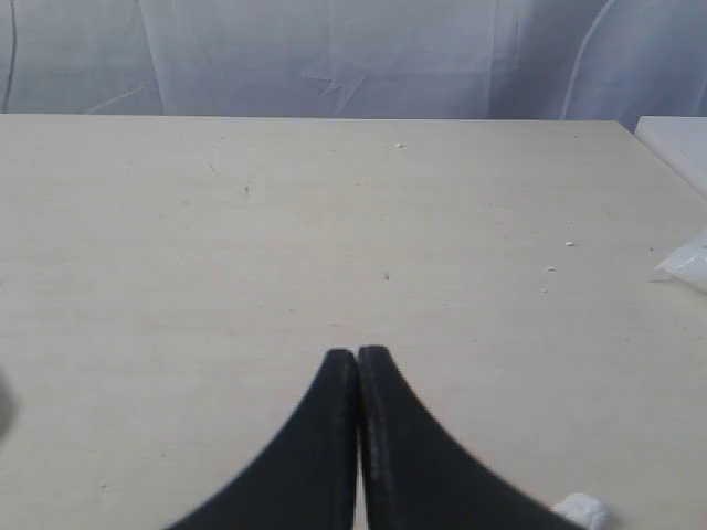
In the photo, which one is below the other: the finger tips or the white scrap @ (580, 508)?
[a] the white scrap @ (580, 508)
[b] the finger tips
[a] the white scrap @ (580, 508)
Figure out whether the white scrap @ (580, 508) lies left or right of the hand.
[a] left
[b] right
[b] right
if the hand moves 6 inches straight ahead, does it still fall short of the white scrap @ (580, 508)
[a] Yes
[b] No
[b] No
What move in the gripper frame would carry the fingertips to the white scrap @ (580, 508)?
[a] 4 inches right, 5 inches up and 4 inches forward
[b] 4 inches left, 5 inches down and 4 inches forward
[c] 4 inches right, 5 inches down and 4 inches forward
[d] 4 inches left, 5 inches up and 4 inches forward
[c] 4 inches right, 5 inches down and 4 inches forward
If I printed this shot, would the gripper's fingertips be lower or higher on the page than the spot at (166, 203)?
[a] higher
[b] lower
[b] lower
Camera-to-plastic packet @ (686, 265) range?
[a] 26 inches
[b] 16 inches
[b] 16 inches
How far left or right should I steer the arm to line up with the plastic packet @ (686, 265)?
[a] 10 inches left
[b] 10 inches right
[b] 10 inches right
